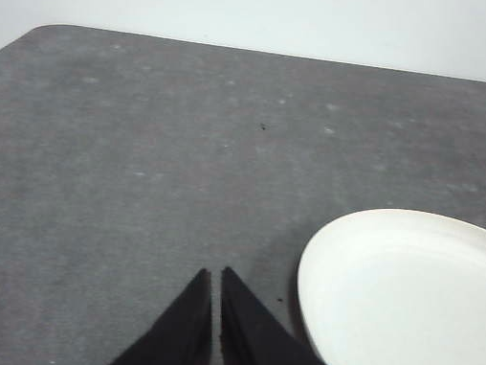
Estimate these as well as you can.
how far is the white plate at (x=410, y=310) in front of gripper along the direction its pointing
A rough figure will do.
5in
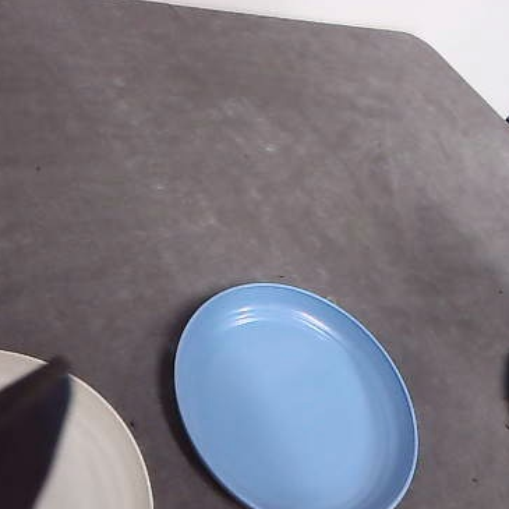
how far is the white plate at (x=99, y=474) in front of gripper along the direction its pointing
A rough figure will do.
8in
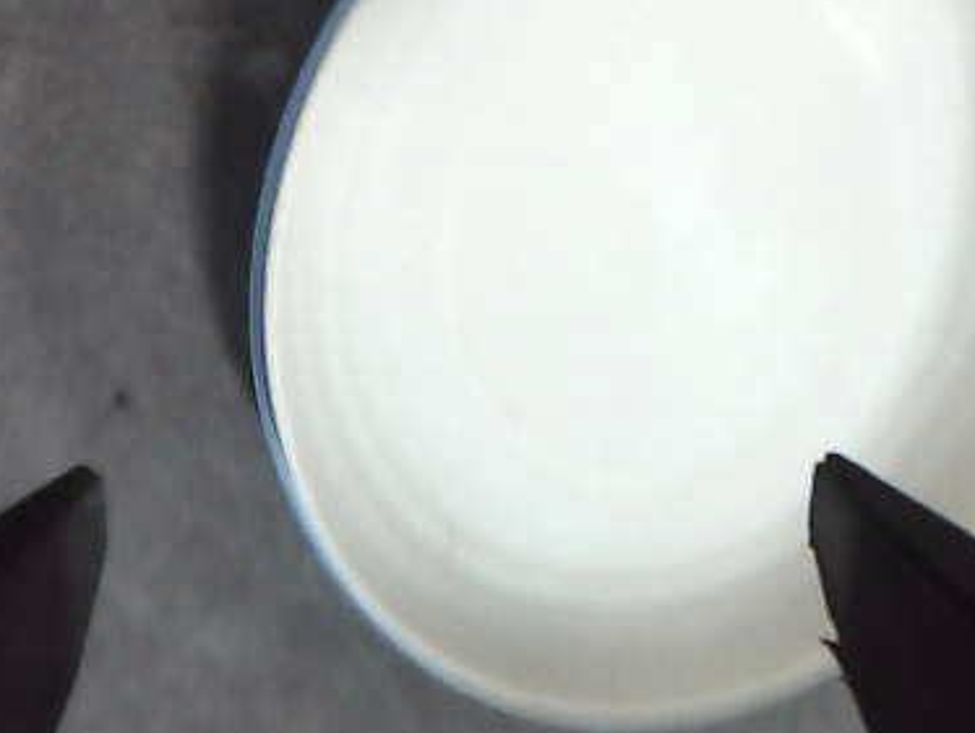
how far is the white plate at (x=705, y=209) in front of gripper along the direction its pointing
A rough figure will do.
5in
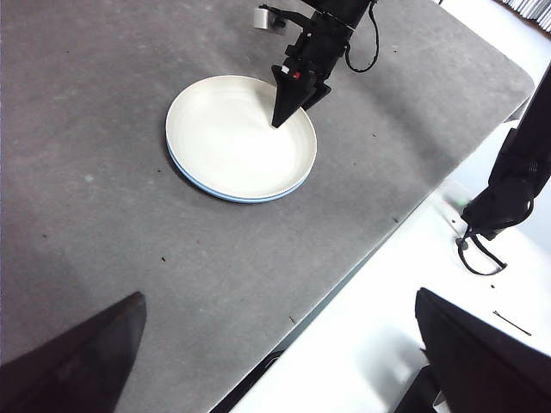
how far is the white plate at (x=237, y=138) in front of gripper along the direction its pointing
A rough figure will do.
17in
